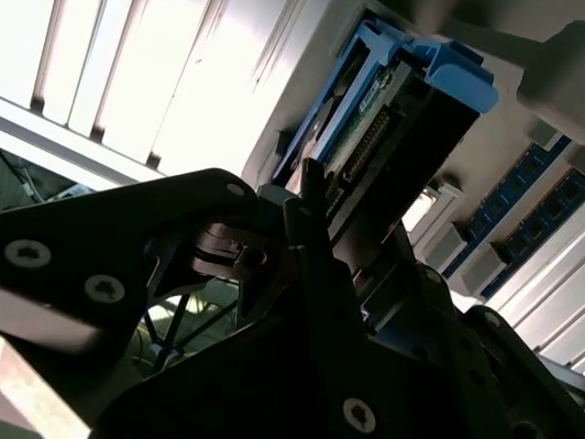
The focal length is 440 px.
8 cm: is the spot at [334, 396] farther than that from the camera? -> no
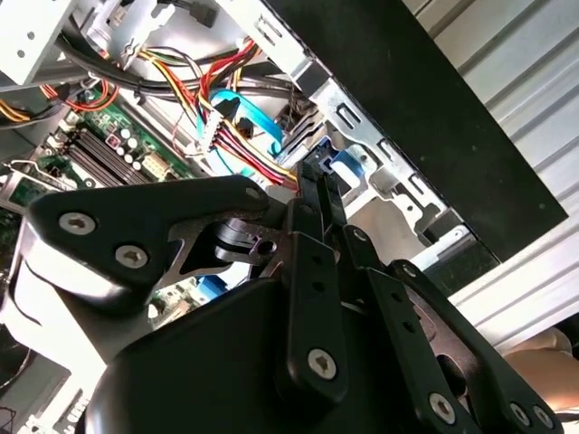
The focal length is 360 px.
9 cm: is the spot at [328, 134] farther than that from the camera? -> yes
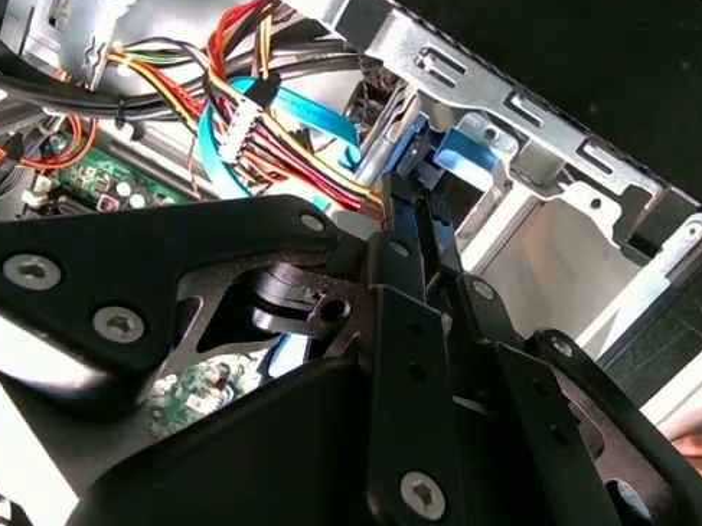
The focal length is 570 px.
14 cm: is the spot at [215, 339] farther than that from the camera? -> no
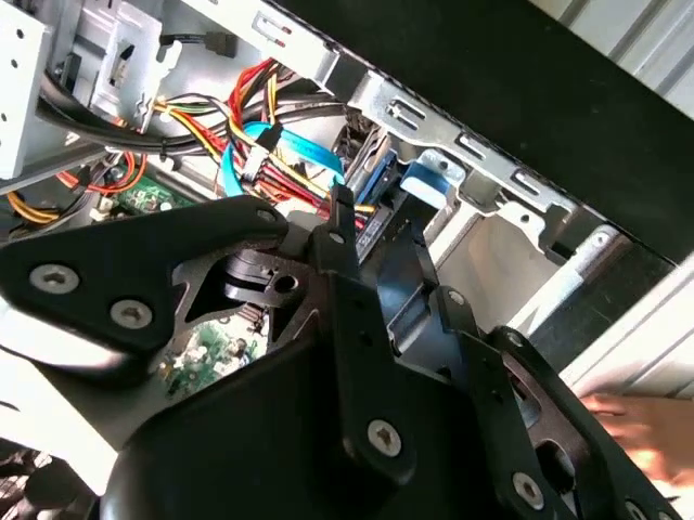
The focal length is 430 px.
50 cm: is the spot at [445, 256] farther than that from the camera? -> no
